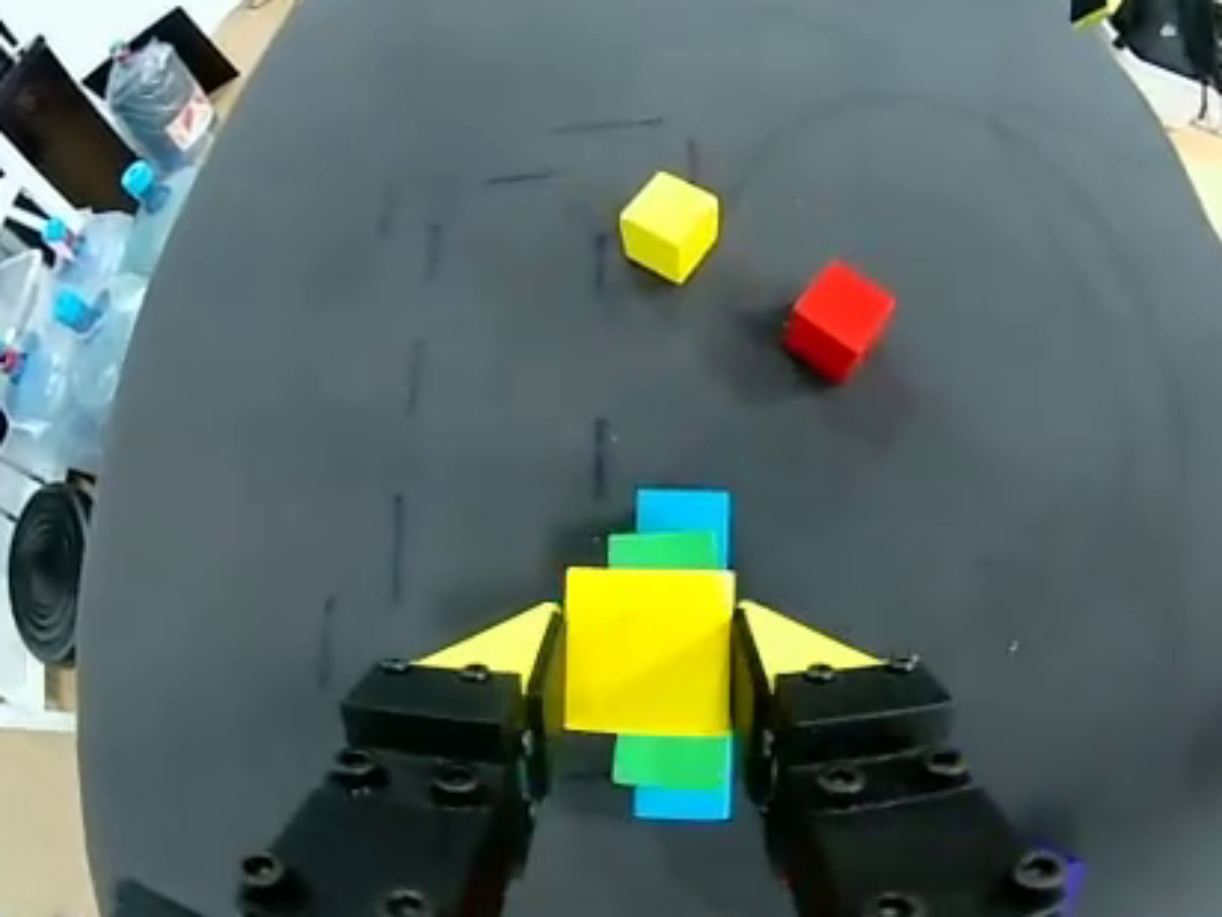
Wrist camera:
- If you spun the picture half a turn, which of the green cube at x=671, y=547 or the red cube at x=843, y=310 would sit higher in the frame?
- the green cube
- If you cut the picture in two and binned the half with the red cube at x=843, y=310, which half, right or left, did you bin?
- right
- To make 'the yellow cube at x=671, y=221 is ___ the camera than the green cube at x=671, y=547' false, which would you put in the blank, closer to or farther from?
- closer to
- Moving at the same steady speed straight from the camera, which could the gripper reach first, the green cube at x=671, y=547 or the yellow cube at x=671, y=221?
- the green cube
